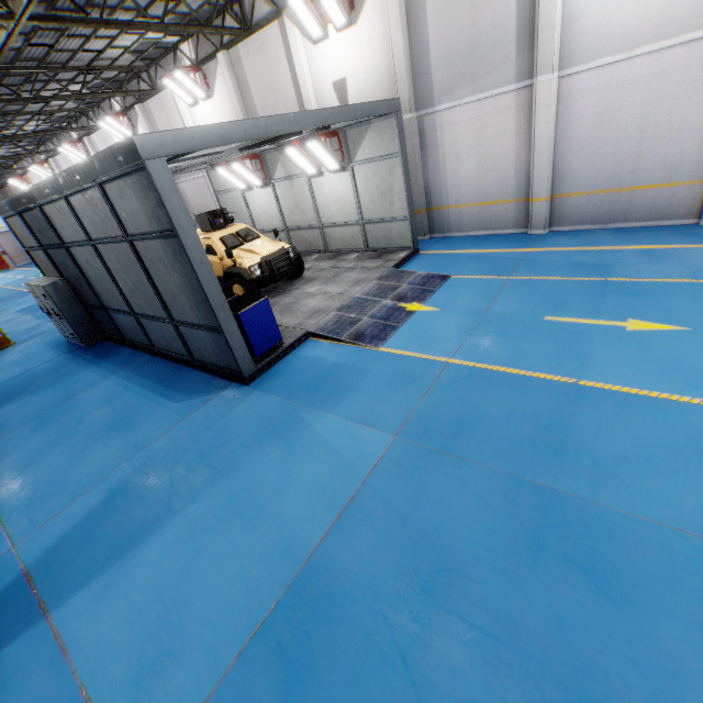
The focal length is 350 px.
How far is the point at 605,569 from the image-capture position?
3199 millimetres

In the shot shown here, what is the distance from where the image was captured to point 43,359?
11516 millimetres

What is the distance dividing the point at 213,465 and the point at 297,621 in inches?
110

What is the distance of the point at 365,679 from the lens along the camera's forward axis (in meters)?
2.92

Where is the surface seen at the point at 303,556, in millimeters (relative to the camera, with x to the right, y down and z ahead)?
(-535, 2293, 3934)

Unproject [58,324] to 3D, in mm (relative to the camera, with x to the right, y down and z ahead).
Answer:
(-9961, -916, 11961)

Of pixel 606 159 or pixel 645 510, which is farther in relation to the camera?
pixel 606 159

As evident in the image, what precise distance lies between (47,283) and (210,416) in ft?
26.8

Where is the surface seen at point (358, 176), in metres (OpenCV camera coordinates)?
(0.24, -5.90, 11.84)

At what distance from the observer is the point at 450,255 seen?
1134 centimetres

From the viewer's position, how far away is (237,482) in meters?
5.08

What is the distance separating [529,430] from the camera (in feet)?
15.5

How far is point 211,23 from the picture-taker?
1228 centimetres

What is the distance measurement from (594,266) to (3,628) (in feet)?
39.1

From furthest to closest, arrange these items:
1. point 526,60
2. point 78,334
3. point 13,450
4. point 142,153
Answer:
point 78,334, point 526,60, point 13,450, point 142,153

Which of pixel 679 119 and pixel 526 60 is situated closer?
pixel 679 119

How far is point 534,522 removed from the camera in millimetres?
3693

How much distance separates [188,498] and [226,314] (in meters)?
3.24

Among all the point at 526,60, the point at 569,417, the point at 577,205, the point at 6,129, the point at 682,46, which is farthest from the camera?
the point at 6,129

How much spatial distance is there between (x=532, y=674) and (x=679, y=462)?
2.82m

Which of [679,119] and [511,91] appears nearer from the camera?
[679,119]

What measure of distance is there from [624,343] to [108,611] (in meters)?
8.03

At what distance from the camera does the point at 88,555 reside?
4.59 metres
